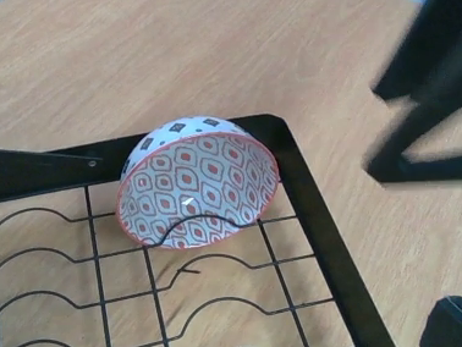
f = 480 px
### Tell me whether the dish rack at (325, 242) is left or right of the red-patterned bowl at (197, 183) in the image.
A) left
B) right
B

### To reach the red-patterned bowl at (197, 183), which vertical direction in the picture must the dish rack at (325, 242) travel?
A) down
B) up
B

### i'm wondering: would 10 inches forward take the fingertips past the dish rack at (325, 242)?
A) No
B) Yes
B

